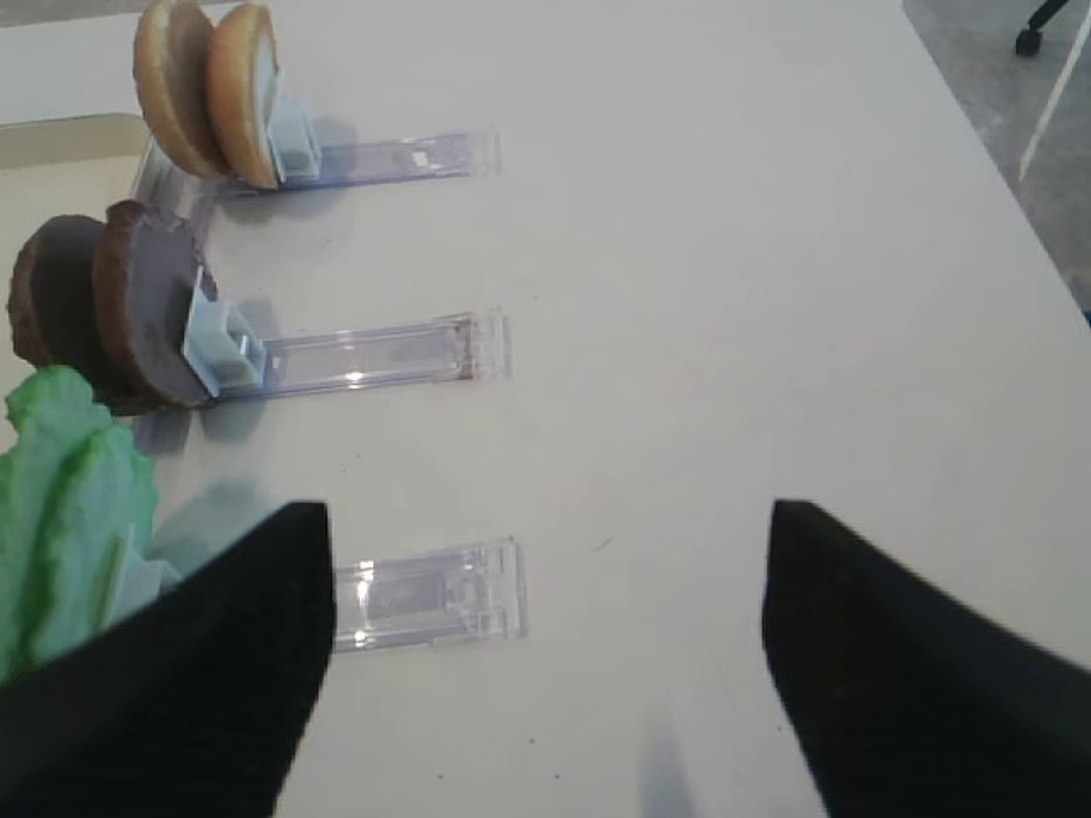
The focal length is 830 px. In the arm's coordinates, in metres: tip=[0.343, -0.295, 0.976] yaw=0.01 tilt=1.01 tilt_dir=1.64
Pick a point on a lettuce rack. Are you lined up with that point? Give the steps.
Lettuce rack: pixel (428, 597)
Going straight down, the gripper lands at: (598, 795)
Gap right in the picture ≈ -0.060 m
Gap up in the picture ≈ 0.066 m
Picture right, in the arm's axes = (cos(yaw), sin(yaw)) = (cos(0.01), sin(0.01)) = (1.000, 0.010)
Picture up, in the arm's axes = (-sin(yaw), cos(yaw)) = (-0.010, 1.000)
Move = gap right × picture right + gap up × picture up = -0.060 × (1.000, 0.010) + 0.066 × (-0.010, 1.000) = (-0.061, 0.065) m
New position = tip + move = (0.343, -0.295) + (-0.061, 0.065) = (0.282, -0.230) m
Distance to move = √((-0.061)² + 0.065²) = 0.089 m
Lined up (within 0.02 m)? 0.089 ≥ 0.02, so no
